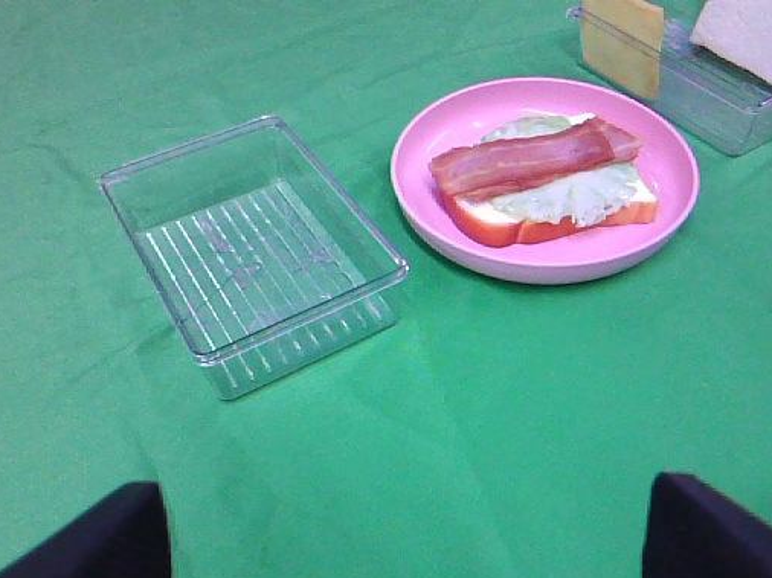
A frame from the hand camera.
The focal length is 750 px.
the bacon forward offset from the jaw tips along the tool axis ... 42.1 centimeters.
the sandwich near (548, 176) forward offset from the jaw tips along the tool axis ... 41.9 centimeters.
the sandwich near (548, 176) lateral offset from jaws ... 10.5 centimeters right.
